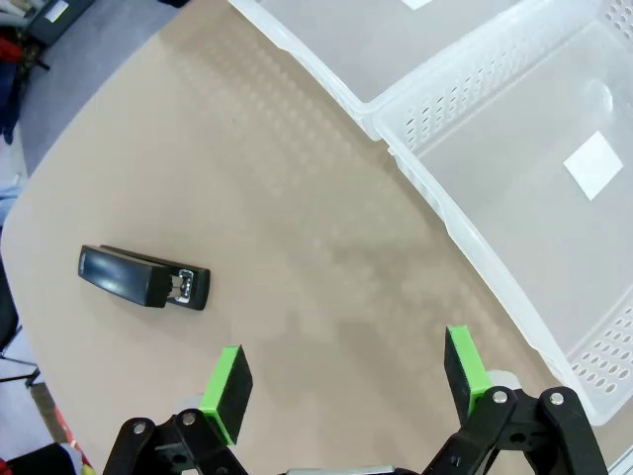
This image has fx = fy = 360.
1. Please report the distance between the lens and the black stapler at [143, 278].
21.4 centimeters
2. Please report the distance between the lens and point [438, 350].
22.8 centimeters
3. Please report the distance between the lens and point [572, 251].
21.2 centimeters
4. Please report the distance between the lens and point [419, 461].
22.1 centimeters
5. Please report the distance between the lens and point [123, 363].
28.1 centimeters
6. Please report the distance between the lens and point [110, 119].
31.3 centimeters
